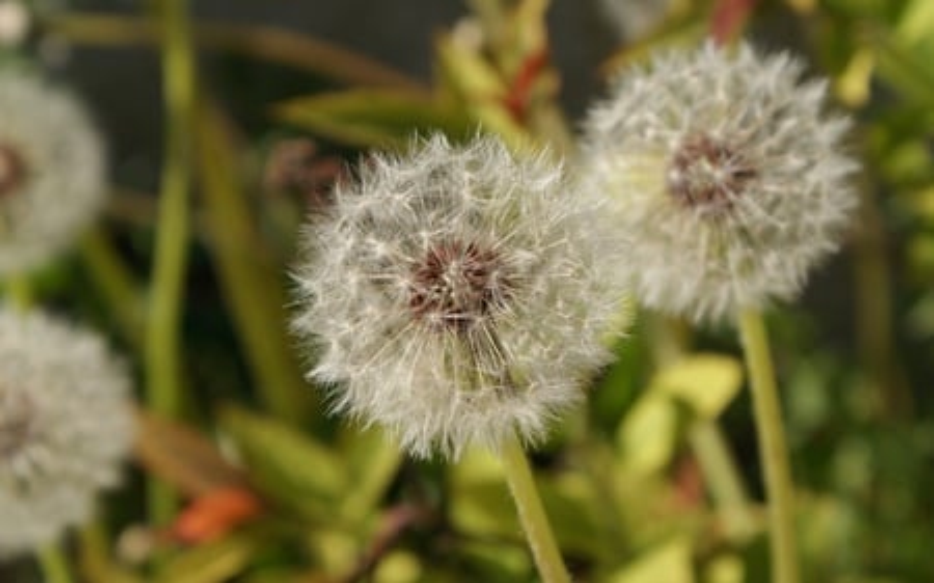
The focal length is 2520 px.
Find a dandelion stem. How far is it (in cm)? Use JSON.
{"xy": [708, 440], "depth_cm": 45.1}
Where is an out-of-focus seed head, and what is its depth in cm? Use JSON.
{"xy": [721, 177], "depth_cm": 35.1}
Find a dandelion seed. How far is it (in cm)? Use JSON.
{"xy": [457, 295], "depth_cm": 31.7}
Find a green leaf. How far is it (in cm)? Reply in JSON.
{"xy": [374, 117], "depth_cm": 42.4}
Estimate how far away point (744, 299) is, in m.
0.35
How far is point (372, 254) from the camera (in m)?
0.32
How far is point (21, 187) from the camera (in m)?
0.46
